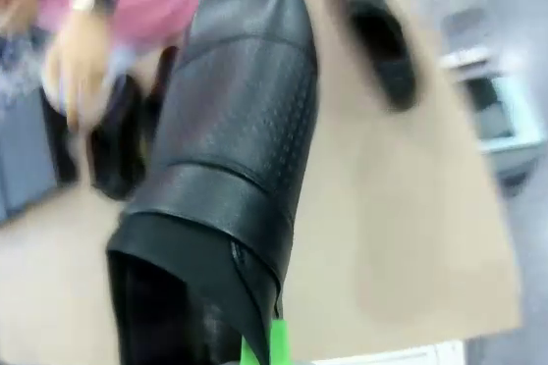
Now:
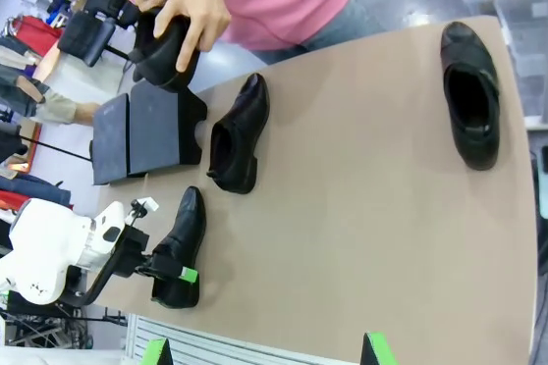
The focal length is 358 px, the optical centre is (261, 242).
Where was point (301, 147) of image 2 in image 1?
hidden
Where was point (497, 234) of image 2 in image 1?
[441, 173]
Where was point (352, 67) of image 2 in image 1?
hidden
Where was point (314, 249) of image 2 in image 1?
hidden
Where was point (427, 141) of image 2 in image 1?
[337, 91]
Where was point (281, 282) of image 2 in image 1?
hidden
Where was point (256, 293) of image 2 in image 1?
hidden
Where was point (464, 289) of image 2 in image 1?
[420, 243]
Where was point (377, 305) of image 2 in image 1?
[326, 286]
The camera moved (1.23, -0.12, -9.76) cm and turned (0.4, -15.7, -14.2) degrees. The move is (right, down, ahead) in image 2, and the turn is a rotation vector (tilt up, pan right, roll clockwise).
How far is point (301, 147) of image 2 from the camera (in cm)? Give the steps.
In image 1: hidden, so can't triangulate
Depth: about 66.0 cm
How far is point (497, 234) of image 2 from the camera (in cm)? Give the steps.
In image 1: (441, 173)
Lens distortion: too large to triangulate
Depth: about 42.9 cm
